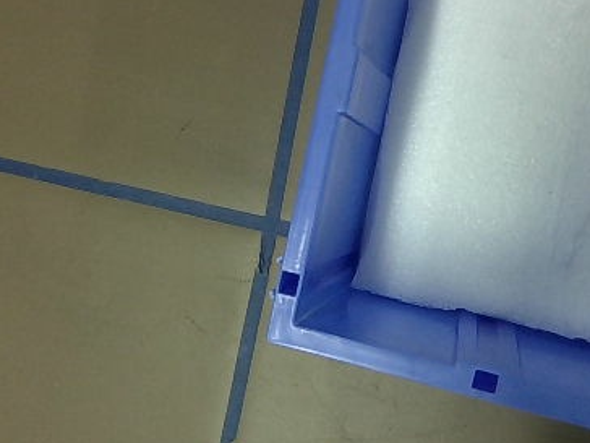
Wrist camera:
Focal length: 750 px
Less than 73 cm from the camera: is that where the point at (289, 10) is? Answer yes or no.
Yes
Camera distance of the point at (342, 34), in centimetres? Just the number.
33.2
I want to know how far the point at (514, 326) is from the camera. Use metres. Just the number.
0.427
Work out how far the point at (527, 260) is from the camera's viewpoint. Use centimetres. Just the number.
42.1
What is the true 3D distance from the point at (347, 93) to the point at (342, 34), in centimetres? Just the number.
2.5
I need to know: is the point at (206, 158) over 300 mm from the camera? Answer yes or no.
Yes
